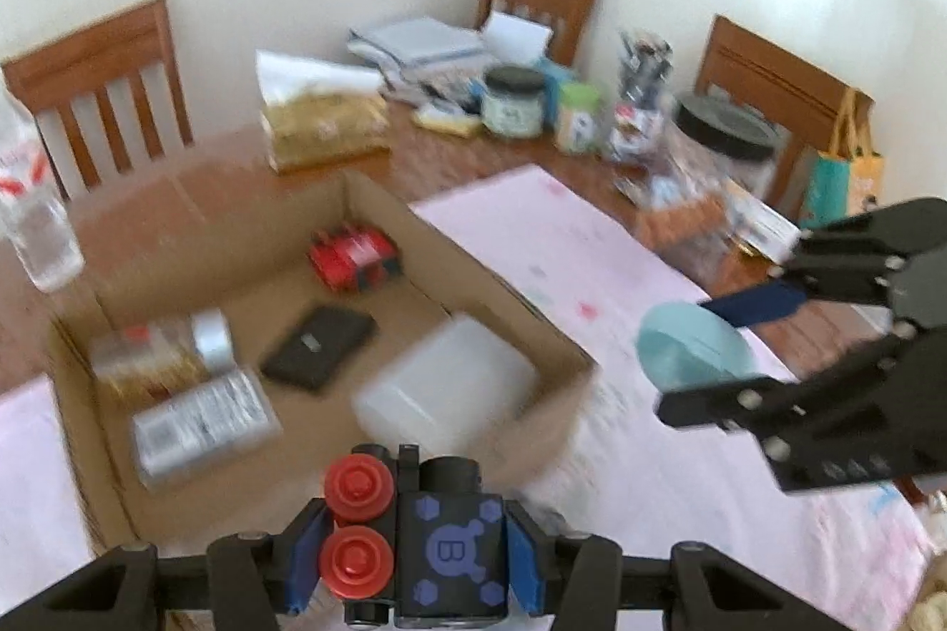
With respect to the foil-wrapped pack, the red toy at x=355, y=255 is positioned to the right in the frame.
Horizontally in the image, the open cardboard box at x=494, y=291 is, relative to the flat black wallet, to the right.
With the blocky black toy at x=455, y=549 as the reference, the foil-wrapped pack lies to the left in the picture.
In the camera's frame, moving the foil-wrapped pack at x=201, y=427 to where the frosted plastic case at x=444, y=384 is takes 14 centimetres to the right, 2 centimetres up and 2 centimetres back.
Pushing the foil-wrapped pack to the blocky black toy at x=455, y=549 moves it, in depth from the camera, closer
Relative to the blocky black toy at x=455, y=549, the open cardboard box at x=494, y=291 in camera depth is farther.
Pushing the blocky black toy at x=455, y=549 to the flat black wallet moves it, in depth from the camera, farther
